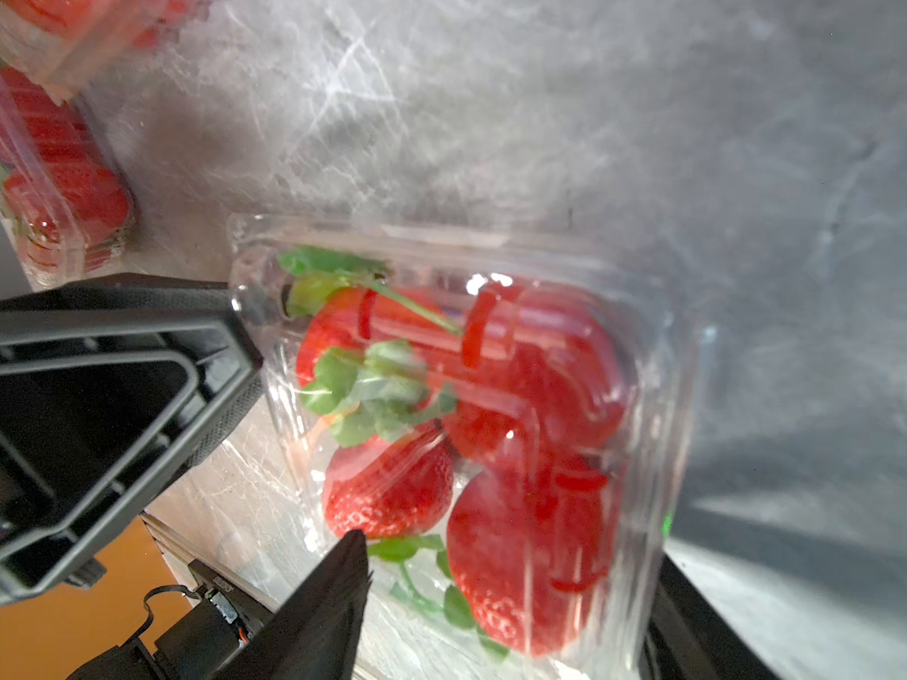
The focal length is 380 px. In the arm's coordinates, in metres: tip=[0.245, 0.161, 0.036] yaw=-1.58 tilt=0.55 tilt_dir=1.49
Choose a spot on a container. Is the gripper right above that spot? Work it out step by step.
Container: pixel (59, 192)
Going straight down, the gripper lands at: (543, 479)
Error right in the image ≈ -0.224 m
Error up in the image ≈ 0.067 m
Image right, in the arm's axes = (cos(yaw), sin(yaw)) = (cos(-1.58), sin(-1.58)) = (-0.009, -1.000)
Image up, in the arm's axes = (-sin(yaw), cos(yaw)) = (1.000, -0.009)
Move = error right × image right + error up × image up = -0.224 × (-0.009, -1.000) + 0.067 × (1.000, -0.009) = (0.069, 0.223) m
Goal = tip + move = (0.245, 0.161) + (0.069, 0.223) = (0.314, 0.384) m
Distance to move = √(0.069² + 0.223²) = 0.233 m
Lined up (within 0.02 m)? 0.233 ≥ 0.02, so no
